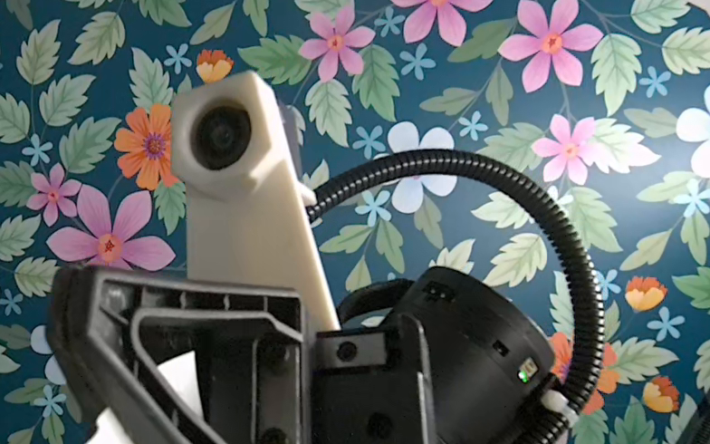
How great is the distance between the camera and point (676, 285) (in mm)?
817

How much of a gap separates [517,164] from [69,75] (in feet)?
1.663

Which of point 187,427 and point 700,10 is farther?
point 700,10

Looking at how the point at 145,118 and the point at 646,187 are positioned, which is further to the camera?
the point at 646,187

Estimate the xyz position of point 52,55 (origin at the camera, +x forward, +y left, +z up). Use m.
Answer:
(0.643, 0.338, 0.183)

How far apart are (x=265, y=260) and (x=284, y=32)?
21.50 inches

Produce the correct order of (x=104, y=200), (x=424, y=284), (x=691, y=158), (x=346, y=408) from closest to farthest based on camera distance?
(x=346, y=408), (x=424, y=284), (x=104, y=200), (x=691, y=158)

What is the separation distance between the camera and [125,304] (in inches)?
4.50

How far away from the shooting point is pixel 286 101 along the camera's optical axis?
2.318 feet

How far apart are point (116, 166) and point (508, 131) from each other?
0.433 meters

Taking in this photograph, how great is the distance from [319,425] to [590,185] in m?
0.676

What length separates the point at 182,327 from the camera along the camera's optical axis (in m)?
0.139

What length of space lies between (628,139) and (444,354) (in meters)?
0.619

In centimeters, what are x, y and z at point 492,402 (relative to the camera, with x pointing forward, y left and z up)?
(24.8, -4.6, -6.3)

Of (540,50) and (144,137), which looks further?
(540,50)

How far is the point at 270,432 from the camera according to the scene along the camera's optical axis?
151 mm

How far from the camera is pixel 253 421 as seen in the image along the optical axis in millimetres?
147

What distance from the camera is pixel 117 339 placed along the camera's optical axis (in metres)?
0.110

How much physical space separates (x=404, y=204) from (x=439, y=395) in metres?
0.504

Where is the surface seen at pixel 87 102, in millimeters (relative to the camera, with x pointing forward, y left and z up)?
(651, 299, 131)

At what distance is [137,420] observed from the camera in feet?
0.364

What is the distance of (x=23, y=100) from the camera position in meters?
0.633

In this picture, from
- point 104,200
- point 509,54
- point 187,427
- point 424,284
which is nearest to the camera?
point 187,427
